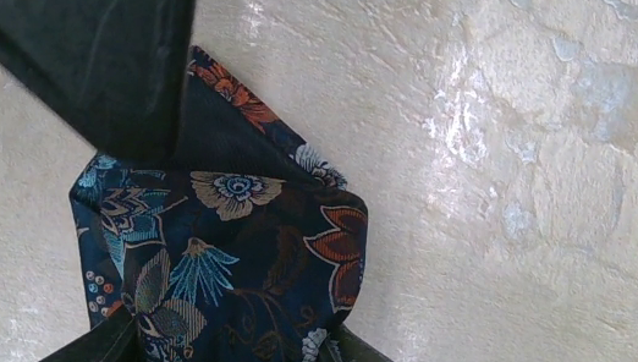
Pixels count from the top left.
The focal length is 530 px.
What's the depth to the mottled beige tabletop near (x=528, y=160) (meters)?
0.169 meters
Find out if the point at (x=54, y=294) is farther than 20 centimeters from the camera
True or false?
false
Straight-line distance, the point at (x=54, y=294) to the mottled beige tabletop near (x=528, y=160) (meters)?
0.151 meters
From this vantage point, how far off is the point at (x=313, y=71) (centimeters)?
16.0 centimeters
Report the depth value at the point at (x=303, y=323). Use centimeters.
10.3 centimeters
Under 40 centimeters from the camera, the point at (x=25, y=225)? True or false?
true
